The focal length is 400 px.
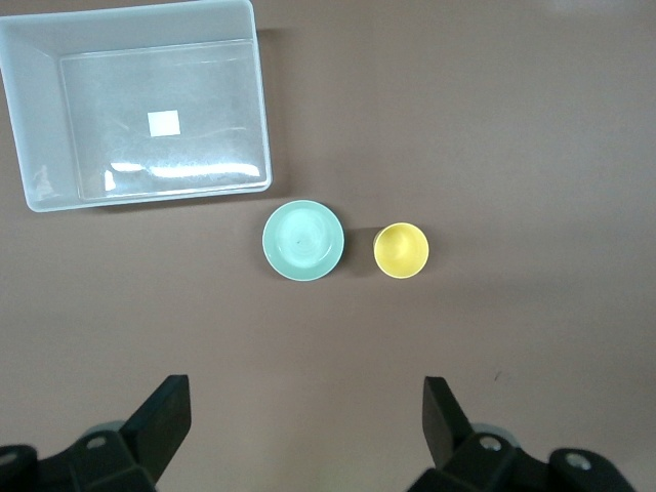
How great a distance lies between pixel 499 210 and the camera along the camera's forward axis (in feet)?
2.072

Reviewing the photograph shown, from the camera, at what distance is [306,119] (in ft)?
1.987

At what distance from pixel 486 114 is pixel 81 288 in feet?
2.273

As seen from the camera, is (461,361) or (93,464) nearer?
(93,464)

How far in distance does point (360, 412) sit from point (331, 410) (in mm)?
49

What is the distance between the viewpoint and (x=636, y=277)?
2.138 ft

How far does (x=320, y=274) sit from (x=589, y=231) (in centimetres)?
44.3

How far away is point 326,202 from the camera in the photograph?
0.623 meters

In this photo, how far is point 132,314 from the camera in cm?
63.4

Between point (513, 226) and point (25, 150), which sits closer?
point (25, 150)

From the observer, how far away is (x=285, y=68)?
23.42 inches

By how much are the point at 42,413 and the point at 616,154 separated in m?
1.022

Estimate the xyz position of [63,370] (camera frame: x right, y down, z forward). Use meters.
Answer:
(-0.437, 0.196, 0.642)

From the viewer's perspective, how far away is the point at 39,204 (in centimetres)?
52.9

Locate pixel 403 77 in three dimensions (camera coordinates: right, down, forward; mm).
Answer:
(110, -263, 602)

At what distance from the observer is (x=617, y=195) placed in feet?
2.080

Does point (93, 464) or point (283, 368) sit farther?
point (283, 368)

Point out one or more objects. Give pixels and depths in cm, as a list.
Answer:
- empty box [36,134]: 53.6 cm
- bowl [303,240]: 62.8 cm
- cup [401,251]: 61.4 cm
